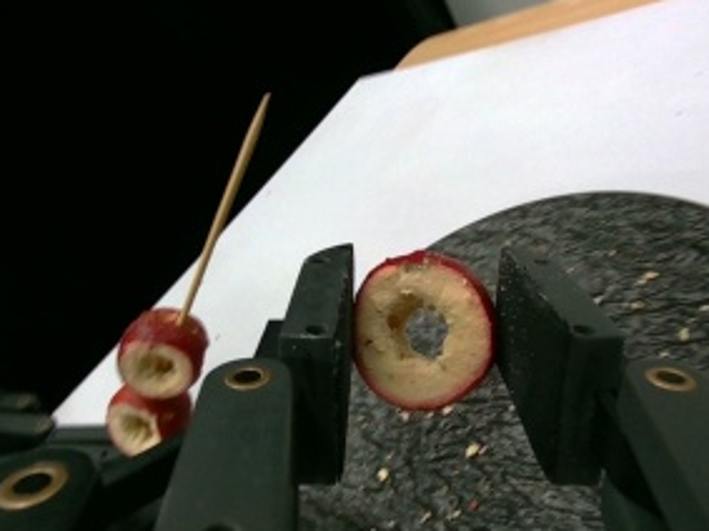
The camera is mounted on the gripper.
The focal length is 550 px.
How much further away from here is the spot at (x=437, y=18) than the spot at (x=467, y=439)?
[A] 65.0cm
[B] 136.9cm
Answer:
B
Identify whichever of the spot at (x=597, y=427) and the spot at (x=454, y=11) lies farther from the camera.
[A] the spot at (x=597, y=427)
[B] the spot at (x=454, y=11)
Answer:
B
which is deeper the spot at (x=367, y=176) or the spot at (x=369, y=71)
[A] the spot at (x=369, y=71)
[B] the spot at (x=367, y=176)
Answer:
A
